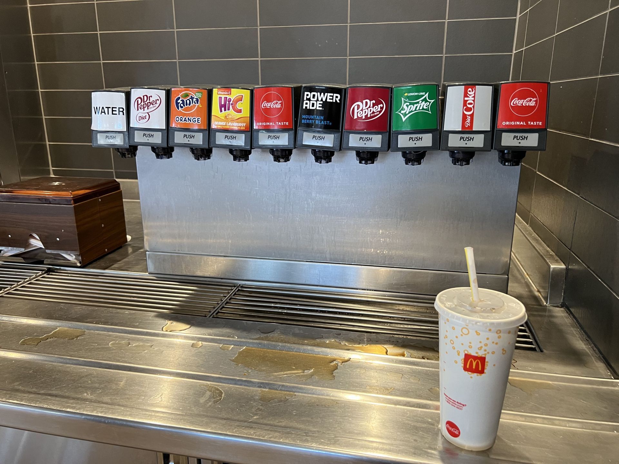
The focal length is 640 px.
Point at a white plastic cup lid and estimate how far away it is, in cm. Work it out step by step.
Position in the image: (481, 309)
Opposite edges: (435, 301), (525, 314)
Span in the image = sqrt((525 - 435)^2 + (314 - 301)^2) = 91 px
Physical span ≈ 10.2 cm
Depth = focal length * physical span / span in the image = 640 * 10.2 / 91 = 71.7 cm
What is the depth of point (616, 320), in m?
0.92
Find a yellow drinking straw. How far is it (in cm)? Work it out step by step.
Position in the image: (472, 273)
Opposite edges: (468, 246), (476, 302)
Span in the image = sqrt((476 - 468)^2 + (302 - 246)^2) = 57 px
Physical span ≈ 6.3 cm
Depth = focal length * physical span / span in the image = 640 * 6.3 / 57 = 70.7 cm
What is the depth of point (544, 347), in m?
0.99
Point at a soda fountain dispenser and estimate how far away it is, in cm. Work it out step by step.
Position in the image: (520, 120)
Opposite edges: (510, 165), (529, 81)
Span in the image = sqrt((529 - 510)^2 + (165 - 81)^2) = 86 px
Physical span ≈ 12.8 cm
Depth = focal length * physical span / span in the image = 640 * 12.8 / 86 = 95.3 cm
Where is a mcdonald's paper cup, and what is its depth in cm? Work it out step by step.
Position in the image: (475, 362)
Opposite edges: (468, 449), (481, 288)
Span in the image = sqrt((481 - 468)^2 + (449 - 288)^2) = 162 px
Physical span ≈ 18.2 cm
Depth = focal length * physical span / span in the image = 640 * 18.2 / 162 = 71.9 cm
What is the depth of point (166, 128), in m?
1.09
